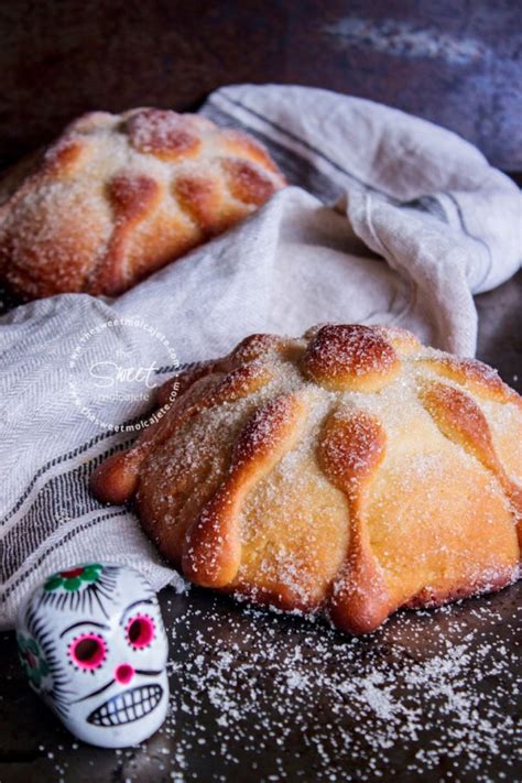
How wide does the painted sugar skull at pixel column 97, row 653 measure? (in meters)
Roughly 0.041 m
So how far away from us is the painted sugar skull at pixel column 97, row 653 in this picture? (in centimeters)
Roughly 40.9 cm
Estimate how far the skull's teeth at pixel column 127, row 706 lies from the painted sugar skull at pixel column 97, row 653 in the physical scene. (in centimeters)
Roughly 1.9 cm
